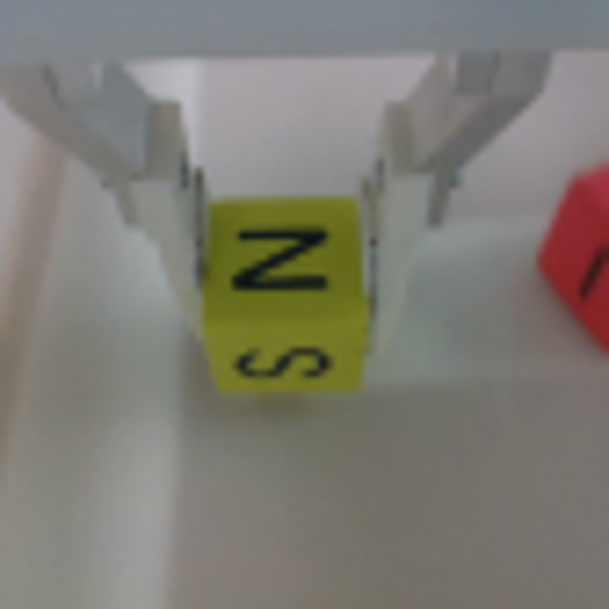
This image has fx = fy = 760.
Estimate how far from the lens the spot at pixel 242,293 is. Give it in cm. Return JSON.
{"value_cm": 15.9}

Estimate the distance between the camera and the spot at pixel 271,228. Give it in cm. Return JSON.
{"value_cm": 16.5}

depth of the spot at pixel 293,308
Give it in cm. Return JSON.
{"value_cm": 15.7}

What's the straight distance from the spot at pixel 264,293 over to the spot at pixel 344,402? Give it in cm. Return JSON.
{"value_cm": 3.8}

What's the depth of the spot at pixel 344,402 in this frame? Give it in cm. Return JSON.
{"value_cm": 18.1}

